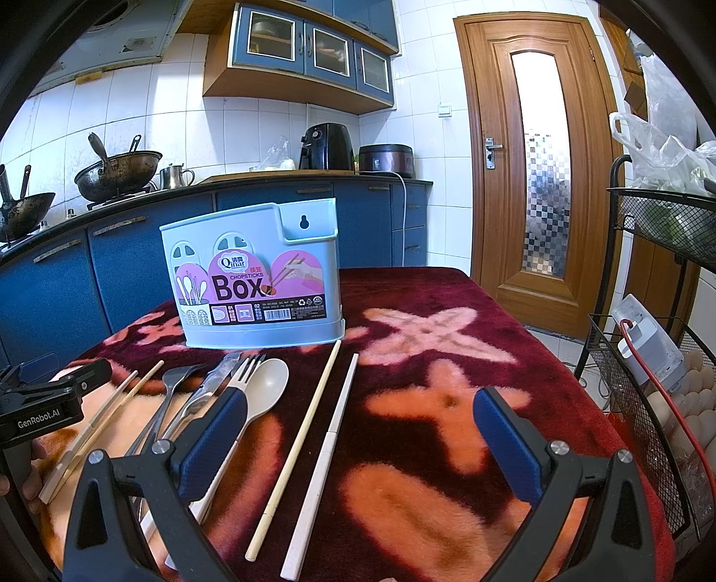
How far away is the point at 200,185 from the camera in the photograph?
0.581m

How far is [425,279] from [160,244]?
64.2 centimetres

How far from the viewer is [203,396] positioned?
176 millimetres

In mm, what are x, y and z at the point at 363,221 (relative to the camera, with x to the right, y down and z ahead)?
(19, -381, 1132)

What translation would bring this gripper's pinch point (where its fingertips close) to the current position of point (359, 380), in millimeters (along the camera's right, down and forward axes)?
(-1, 15, 71)

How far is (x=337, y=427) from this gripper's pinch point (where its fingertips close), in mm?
39

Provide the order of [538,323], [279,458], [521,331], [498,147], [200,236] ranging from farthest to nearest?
[538,323], [498,147], [521,331], [200,236], [279,458]

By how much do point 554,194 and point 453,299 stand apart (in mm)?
1243

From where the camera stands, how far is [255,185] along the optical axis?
28.43 inches

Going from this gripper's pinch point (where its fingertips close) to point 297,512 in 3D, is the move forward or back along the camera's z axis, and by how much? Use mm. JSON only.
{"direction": "back", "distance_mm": 27}

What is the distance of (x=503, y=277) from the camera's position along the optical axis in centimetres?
138.5

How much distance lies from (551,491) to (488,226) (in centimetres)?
153.7

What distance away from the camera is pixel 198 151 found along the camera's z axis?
0.926 metres

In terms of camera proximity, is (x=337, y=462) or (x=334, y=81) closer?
(x=337, y=462)

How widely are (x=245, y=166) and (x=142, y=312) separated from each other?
91.2 centimetres

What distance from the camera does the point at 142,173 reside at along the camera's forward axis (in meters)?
0.569

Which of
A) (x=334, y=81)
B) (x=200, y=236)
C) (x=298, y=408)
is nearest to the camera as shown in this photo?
(x=298, y=408)

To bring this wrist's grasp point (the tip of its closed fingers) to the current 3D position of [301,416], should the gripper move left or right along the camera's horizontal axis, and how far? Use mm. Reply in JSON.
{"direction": "left", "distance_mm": 38}

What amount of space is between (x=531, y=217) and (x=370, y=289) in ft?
4.127

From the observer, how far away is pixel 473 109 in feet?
3.637

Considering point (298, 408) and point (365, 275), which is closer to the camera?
point (298, 408)

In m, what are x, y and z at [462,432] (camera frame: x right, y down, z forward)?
(0.061, 0.071, 0.142)

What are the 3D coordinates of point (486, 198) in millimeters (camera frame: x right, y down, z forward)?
(693, -612, 1285)

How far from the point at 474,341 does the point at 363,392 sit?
13.0 cm

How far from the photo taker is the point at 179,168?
31.83 inches

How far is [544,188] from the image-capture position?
41.97 inches

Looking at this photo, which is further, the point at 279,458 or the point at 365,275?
the point at 365,275
